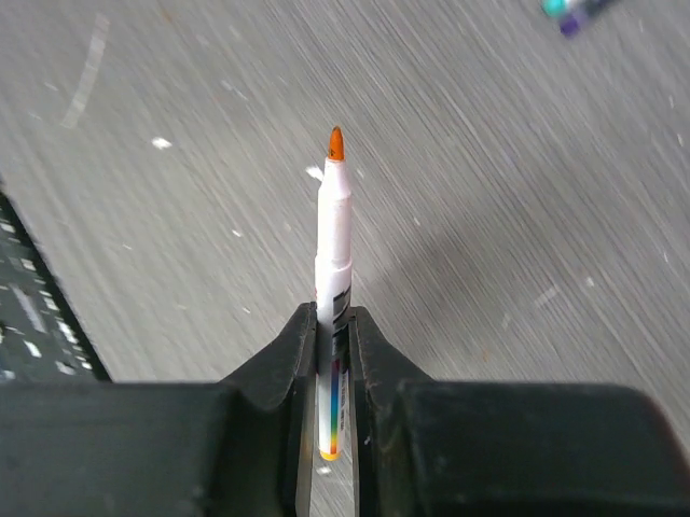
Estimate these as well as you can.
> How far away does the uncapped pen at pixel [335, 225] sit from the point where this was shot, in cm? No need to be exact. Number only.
11
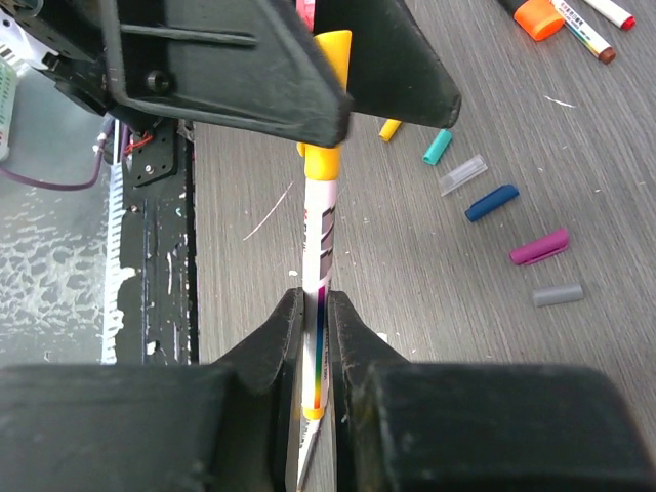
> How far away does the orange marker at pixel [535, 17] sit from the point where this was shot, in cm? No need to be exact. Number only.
34
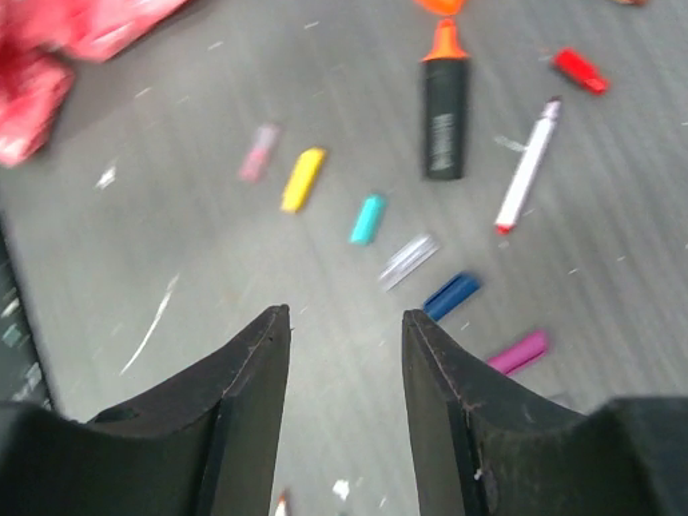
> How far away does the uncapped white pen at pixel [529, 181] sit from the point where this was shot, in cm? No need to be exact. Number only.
31
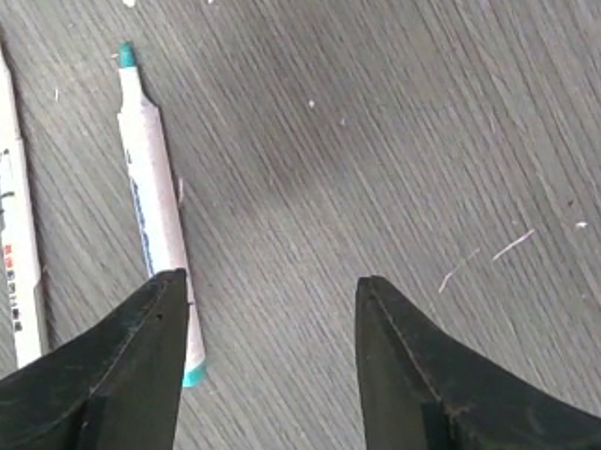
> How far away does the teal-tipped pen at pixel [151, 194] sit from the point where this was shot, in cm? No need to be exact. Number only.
23
